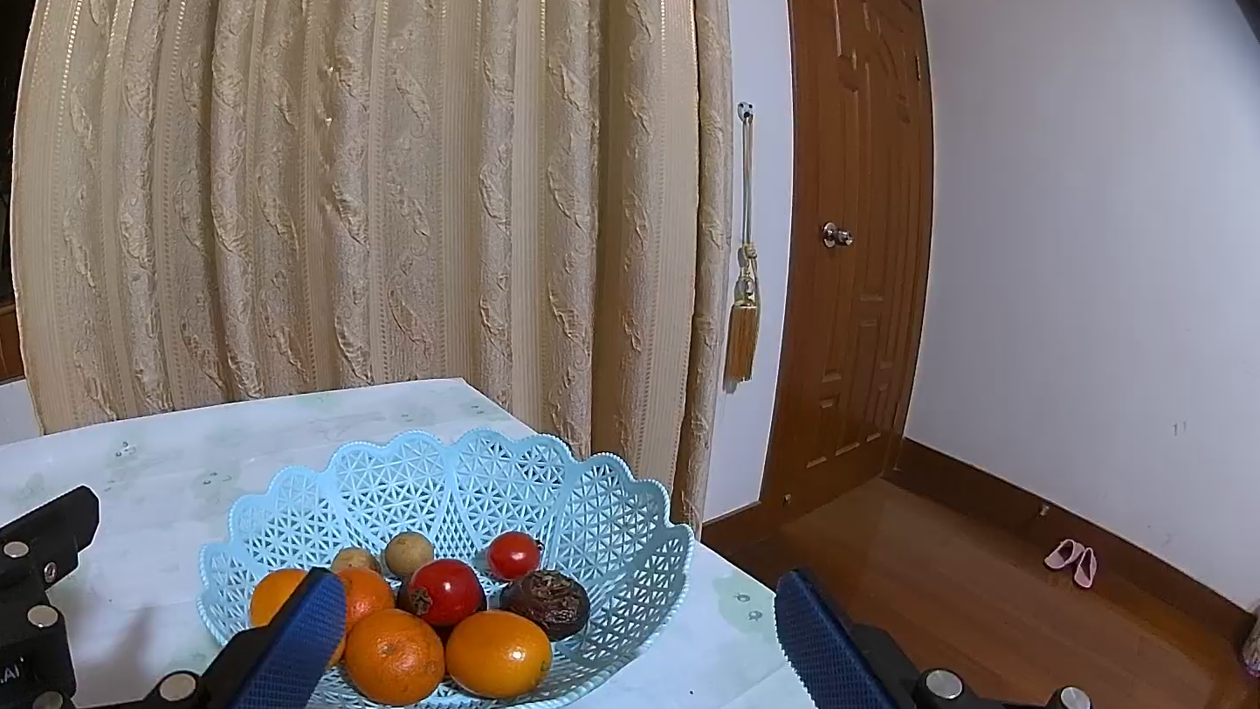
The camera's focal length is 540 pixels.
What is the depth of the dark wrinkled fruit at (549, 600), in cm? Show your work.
Physical span: about 3.6 cm
Edges: (517, 579), (585, 624)
Apparent span = sqrt((585 - 517)^2 + (624 - 579)^2) = 82 px
Depth = focal length * physical span / apparent span = 540 * 3.6 / 82 = 23.7 cm
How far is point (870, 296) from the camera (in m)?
1.539
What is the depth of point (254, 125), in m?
0.598
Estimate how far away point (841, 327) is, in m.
1.489
